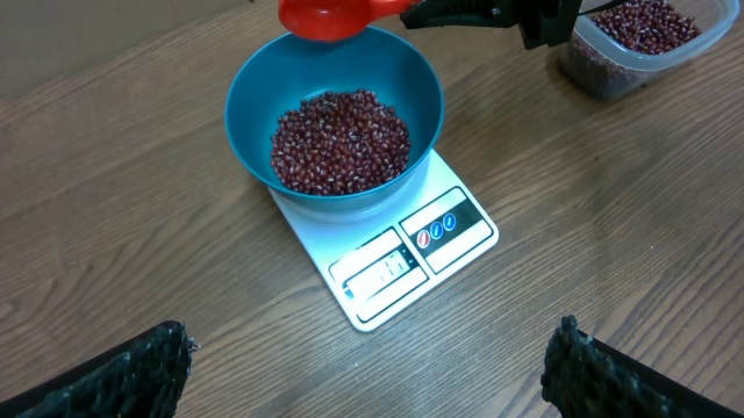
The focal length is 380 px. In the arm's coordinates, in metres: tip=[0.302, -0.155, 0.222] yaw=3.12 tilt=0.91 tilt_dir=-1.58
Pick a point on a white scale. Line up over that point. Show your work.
White scale: at (388, 250)
Spot straight below the gripper: (373, 377)
Offset right in the image ≈ 0.012 m
Offset up in the image ≈ 0.100 m
Image right, in the arm's axes = (cos(yaw), sin(yaw)) = (cos(3.12), sin(3.12)) = (-1.000, 0.022)
Image up, in the arm's axes = (-sin(yaw), cos(yaw)) = (-0.022, -1.000)
Move = offset right × image right + offset up × image up = 0.012 × (-1.000, 0.022) + 0.100 × (-0.022, -1.000) = (-0.014, -0.100) m
Target = tip + move = (0.302, -0.155) + (-0.014, -0.100) = (0.288, -0.255) m
Distance to move = √((-0.014)² + (-0.100)²) = 0.101 m
Already lined up (within 0.02 m)? 0.101 ≥ 0.02, so no
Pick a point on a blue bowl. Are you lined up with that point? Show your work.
Blue bowl: at (298, 67)
Spot straight below the gripper: (373, 377)
Offset right in the image ≈ -0.070 m
Offset up in the image ≈ 0.254 m
Image right, in the arm's axes = (cos(yaw), sin(yaw)) = (cos(3.12), sin(3.12)) = (-1.000, 0.022)
Image up, in the arm's axes = (-sin(yaw), cos(yaw)) = (-0.022, -1.000)
Move = offset right × image right + offset up × image up = -0.070 × (-1.000, 0.022) + 0.254 × (-0.022, -1.000) = (0.064, -0.256) m
Target = tip + move = (0.302, -0.155) + (0.064, -0.256) = (0.366, -0.411) m
Distance to move = √(0.064² + (-0.256)²) = 0.264 m
Lined up (within 0.02 m)? 0.264 ≥ 0.02, so no
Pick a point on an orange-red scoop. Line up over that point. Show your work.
Orange-red scoop: at (329, 21)
Spot straight below the gripper: (373, 377)
Offset right in the image ≈ -0.033 m
Offset up in the image ≈ 0.220 m
Image right, in the arm's axes = (cos(yaw), sin(yaw)) = (cos(3.12), sin(3.12)) = (-1.000, 0.022)
Image up, in the arm's axes = (-sin(yaw), cos(yaw)) = (-0.022, -1.000)
Move = offset right × image right + offset up × image up = -0.033 × (-1.000, 0.022) + 0.220 × (-0.022, -1.000) = (0.028, -0.221) m
Target = tip + move = (0.302, -0.155) + (0.028, -0.221) = (0.330, -0.376) m
Distance to move = √(0.028² + (-0.221)²) = 0.223 m
Already lined up (within 0.02 m)? 0.223 ≥ 0.02, so no
